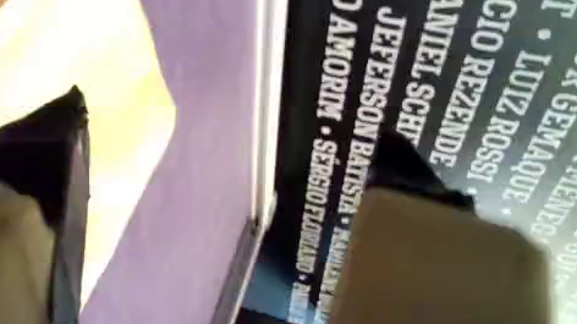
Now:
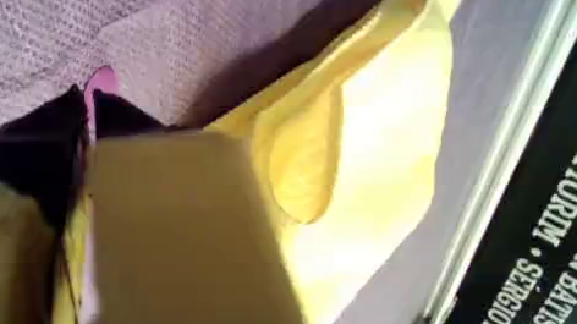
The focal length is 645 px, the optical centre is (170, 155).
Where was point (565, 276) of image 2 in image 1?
[354, 144]
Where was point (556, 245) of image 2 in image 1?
[339, 118]
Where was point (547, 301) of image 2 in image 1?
[347, 170]
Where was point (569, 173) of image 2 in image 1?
[328, 51]
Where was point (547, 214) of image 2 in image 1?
[323, 94]
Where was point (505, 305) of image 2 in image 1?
[317, 184]
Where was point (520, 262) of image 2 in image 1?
[316, 143]
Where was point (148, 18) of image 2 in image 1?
out of view
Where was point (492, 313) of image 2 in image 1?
[309, 196]
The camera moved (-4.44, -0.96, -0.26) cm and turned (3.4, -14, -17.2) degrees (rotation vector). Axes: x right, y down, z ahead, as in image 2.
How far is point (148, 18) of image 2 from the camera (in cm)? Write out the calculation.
Same point in image 1: out of view, so can't triangulate
Depth ≈ 12.5 cm
